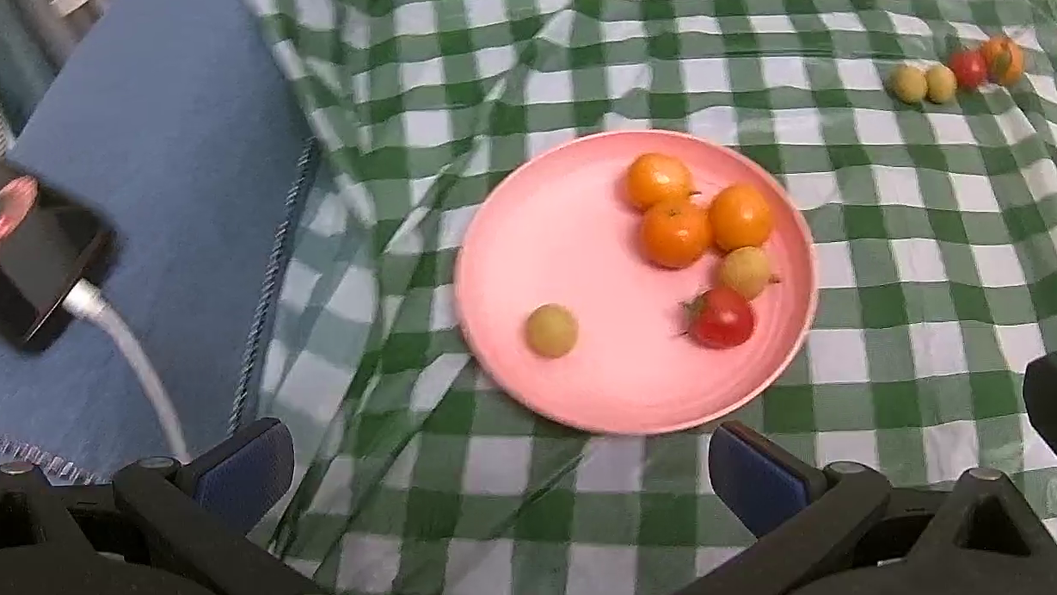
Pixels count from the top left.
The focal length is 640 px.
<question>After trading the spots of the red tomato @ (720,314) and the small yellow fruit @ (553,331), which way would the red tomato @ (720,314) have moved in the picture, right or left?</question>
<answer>left</answer>
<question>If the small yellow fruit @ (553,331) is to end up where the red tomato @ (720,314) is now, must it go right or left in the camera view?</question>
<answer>right</answer>
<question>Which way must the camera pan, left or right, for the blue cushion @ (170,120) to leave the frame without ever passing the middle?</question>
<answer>right</answer>
